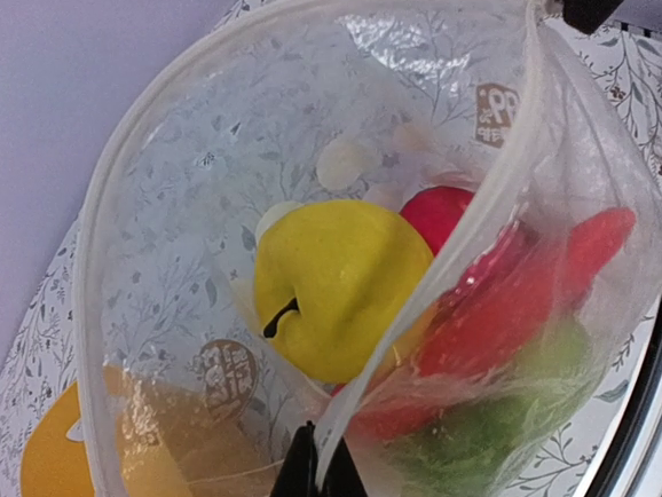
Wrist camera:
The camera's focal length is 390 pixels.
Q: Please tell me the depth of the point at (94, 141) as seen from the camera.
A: 53.1 centimeters
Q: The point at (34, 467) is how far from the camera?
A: 23.5 centimeters
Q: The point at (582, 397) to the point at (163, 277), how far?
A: 43.2 centimeters
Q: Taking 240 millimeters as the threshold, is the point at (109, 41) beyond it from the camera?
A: Yes
